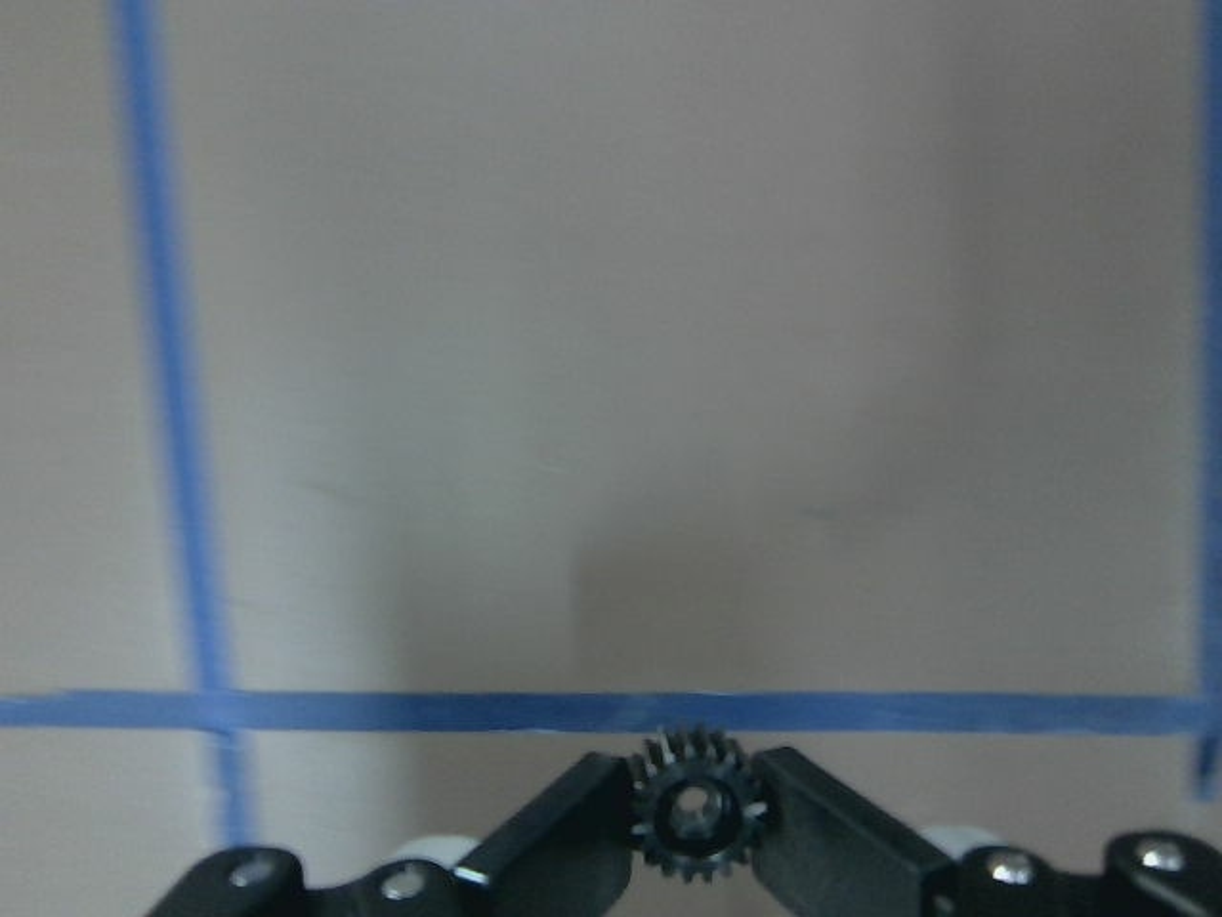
Q: Would you mind estimating how wide the gear @ column 697, row 807 is?
A: 0.019 m.
Q: Where along the depth axis is the gear @ column 697, row 807, counting from the camera?
(a) 0.131 m
(b) 0.055 m
(c) 0.085 m
A: a
